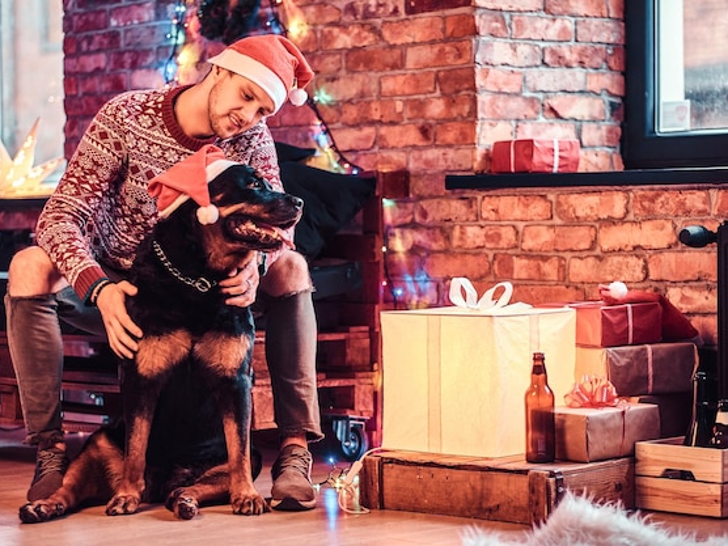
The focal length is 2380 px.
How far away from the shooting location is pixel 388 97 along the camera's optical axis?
7087 millimetres

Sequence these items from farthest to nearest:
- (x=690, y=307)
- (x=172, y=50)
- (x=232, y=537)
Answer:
1. (x=172, y=50)
2. (x=690, y=307)
3. (x=232, y=537)

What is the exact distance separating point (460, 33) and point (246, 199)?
1725mm

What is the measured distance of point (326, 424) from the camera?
23.4 feet

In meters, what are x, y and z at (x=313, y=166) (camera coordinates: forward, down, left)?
(7.09, -0.32, 0.15)

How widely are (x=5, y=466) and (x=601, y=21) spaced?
2.15 metres

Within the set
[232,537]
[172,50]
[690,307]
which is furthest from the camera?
[172,50]

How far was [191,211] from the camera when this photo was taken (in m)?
5.24

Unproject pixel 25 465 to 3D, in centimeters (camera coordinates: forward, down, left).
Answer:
(675, 55, 96)

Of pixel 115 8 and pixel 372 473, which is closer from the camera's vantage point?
pixel 372 473

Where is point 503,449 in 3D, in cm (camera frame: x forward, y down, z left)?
(542, 40, -32)

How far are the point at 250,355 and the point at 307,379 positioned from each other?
0.41 meters

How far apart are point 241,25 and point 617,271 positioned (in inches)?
69.0

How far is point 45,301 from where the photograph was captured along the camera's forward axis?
570 centimetres

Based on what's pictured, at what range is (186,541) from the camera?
4.91 meters

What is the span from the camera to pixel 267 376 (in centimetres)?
657

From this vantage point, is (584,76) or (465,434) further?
(584,76)

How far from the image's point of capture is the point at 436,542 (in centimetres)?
489

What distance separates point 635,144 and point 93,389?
1745 mm

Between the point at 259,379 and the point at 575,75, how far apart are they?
134cm

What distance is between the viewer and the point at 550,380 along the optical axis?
223 inches

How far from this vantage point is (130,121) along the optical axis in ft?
18.9

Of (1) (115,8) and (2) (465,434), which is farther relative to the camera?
(1) (115,8)
